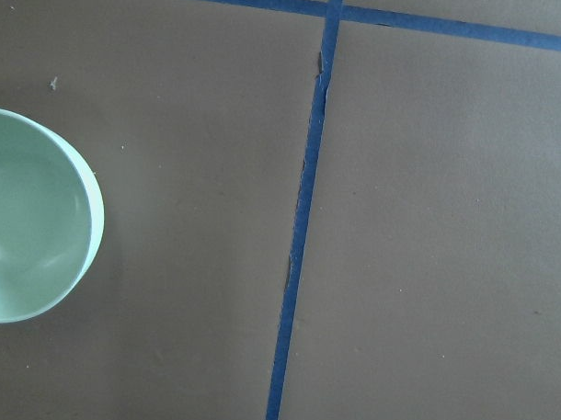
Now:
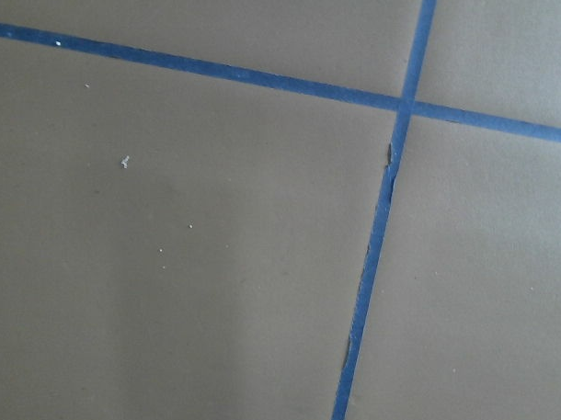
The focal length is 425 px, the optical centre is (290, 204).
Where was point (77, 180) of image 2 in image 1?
[8, 105]
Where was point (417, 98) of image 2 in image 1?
[344, 2]
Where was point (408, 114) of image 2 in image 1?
[337, 19]
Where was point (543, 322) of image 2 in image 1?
[491, 235]
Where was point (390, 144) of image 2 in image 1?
[320, 52]
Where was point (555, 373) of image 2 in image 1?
[509, 290]
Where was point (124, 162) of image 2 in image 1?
[53, 83]
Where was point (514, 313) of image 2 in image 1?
[460, 227]
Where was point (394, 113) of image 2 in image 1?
[323, 19]
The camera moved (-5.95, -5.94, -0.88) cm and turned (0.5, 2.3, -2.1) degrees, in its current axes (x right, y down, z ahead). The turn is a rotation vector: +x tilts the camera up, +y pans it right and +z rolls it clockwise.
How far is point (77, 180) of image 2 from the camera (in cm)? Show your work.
Same point in image 1: (8, 105)
Lens distortion: small
With the camera's turn undone = (8, 105) rotated by (-0.5, -2.3, 2.1) degrees = (-13, 95)
Parallax in x = -13 - 77 = -90 px
Pixels from centre = -13 - 290 = -303 px
Depth = (focal length * move right - pixels from centre * move ahead) / parallax = (425 * (-5.95) - (-303) * (-0.88)) / (-90) = (-2528.75 - 266.64) / (-90) = -2795.39 / (-90) = 31.1 cm
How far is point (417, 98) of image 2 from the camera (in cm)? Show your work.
Same point in image 1: (344, 2)
Lens distortion: small
With the camera's turn undone = (344, 2) rotated by (-0.5, -2.3, 2.1) degrees = (334, 9)
Parallax in y = 9 - 98 = -89 px
Pixels from centre = 9 - 204 = -195 px
Depth = (focal length * move down - pixels from centre * move ahead) / parallax = (425 * (-5.94) - (-195) * (-0.88)) / (-89) = (-2524.5 - 171.6) / (-89) = -2696.1 / (-89) = 30.3 cm
